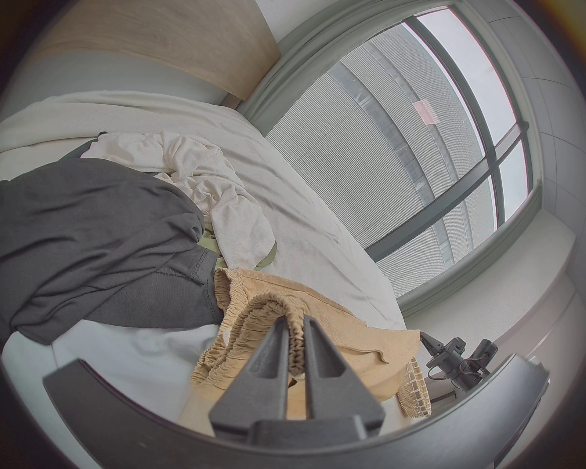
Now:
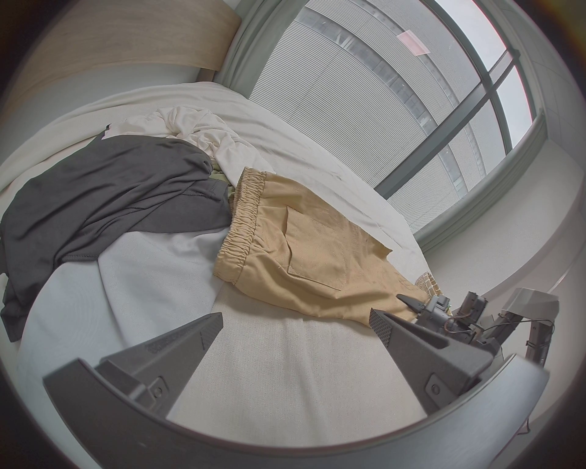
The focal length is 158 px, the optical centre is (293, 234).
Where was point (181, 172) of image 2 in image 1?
[160, 240]
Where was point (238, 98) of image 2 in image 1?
[255, 134]
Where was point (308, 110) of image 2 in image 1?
[318, 163]
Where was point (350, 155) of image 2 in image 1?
[349, 214]
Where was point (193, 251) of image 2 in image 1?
[161, 352]
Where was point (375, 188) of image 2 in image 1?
[367, 249]
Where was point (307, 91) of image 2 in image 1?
[322, 144]
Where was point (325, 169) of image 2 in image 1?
[324, 231]
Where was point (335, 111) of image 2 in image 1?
[344, 169]
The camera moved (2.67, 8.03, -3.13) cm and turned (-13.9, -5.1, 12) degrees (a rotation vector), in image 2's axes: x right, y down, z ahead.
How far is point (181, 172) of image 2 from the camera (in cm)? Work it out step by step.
Match in image 1: (160, 240)
Lens distortion: too large to triangulate
Depth ≈ 16.8 cm
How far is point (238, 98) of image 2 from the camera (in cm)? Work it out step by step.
Match in image 1: (255, 134)
Lens distortion: too large to triangulate
Depth ≈ 68.1 cm
